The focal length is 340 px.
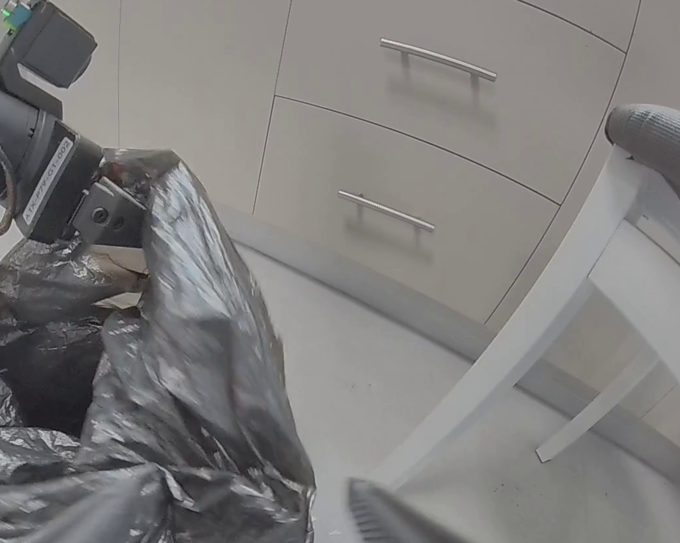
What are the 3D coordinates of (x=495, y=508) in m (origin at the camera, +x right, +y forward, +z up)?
(0.245, 0.425, -0.324)

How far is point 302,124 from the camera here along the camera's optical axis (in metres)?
0.529

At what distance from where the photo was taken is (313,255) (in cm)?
69.8

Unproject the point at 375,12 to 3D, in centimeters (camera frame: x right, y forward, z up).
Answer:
(6.9, 42.3, 35.3)

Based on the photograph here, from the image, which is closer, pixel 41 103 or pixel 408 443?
pixel 41 103

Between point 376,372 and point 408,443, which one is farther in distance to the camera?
point 376,372

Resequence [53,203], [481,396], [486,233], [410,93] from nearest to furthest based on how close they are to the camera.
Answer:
[53,203], [481,396], [410,93], [486,233]

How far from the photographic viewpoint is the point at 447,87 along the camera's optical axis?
447 millimetres

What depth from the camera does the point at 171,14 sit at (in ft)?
1.585

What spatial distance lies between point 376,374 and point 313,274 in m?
0.256

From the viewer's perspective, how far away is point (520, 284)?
1.741ft

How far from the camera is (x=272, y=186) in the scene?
0.594 metres

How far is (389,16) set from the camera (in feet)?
1.382

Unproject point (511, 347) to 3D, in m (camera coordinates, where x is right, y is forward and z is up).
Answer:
(0.119, 0.229, -0.048)

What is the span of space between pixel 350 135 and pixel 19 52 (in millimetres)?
465

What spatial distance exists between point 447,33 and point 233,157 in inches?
15.52

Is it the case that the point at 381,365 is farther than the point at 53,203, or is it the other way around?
the point at 381,365

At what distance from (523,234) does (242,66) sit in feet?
1.640

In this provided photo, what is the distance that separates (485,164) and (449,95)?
0.105 metres

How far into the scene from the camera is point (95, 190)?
118 millimetres

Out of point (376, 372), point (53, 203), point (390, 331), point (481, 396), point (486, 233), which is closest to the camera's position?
point (53, 203)

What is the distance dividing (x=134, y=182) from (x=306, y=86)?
42.7 cm

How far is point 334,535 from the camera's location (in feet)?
1.071
